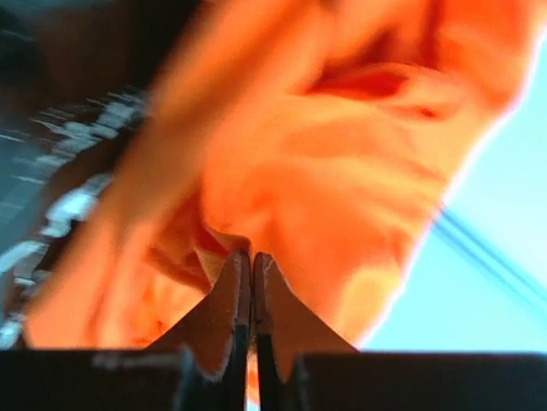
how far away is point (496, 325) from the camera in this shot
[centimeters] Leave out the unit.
74.0
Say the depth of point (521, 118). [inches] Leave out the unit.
24.4
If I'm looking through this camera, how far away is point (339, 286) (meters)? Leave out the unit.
0.170
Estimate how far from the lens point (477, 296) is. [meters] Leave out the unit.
0.754
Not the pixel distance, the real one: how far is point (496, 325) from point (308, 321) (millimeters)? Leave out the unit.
742
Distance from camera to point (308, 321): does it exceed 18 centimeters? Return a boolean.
false
